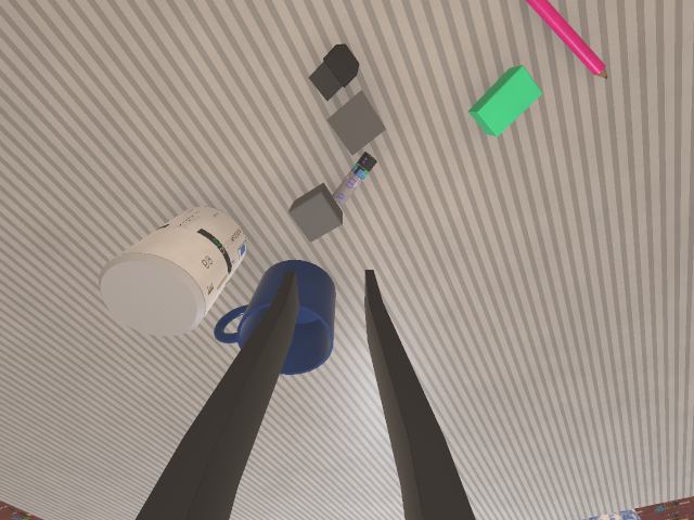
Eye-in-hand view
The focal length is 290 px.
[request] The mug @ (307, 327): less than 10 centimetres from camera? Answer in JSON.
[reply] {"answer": false}
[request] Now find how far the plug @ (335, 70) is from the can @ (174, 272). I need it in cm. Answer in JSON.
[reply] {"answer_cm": 19.0}
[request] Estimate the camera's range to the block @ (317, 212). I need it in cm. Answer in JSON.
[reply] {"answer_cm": 25.6}
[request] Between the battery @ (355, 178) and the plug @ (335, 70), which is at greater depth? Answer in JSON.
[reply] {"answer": "battery"}
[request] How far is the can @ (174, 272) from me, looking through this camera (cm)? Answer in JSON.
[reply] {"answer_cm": 19.8}
